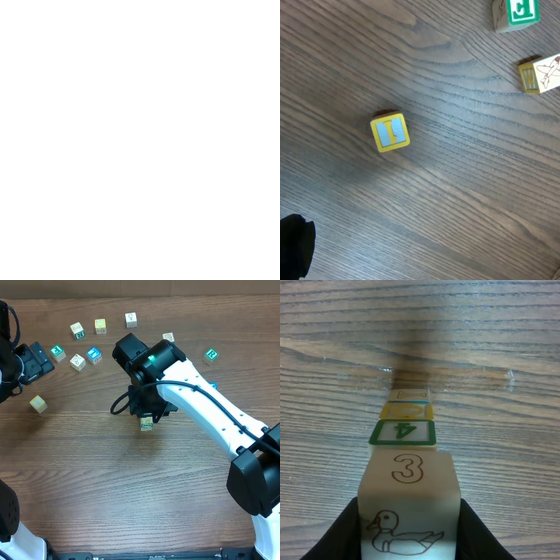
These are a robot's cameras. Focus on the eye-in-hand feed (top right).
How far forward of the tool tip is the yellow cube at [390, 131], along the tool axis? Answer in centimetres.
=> approx. 13.5cm
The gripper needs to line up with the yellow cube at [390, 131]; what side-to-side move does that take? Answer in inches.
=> 1.4in to the left
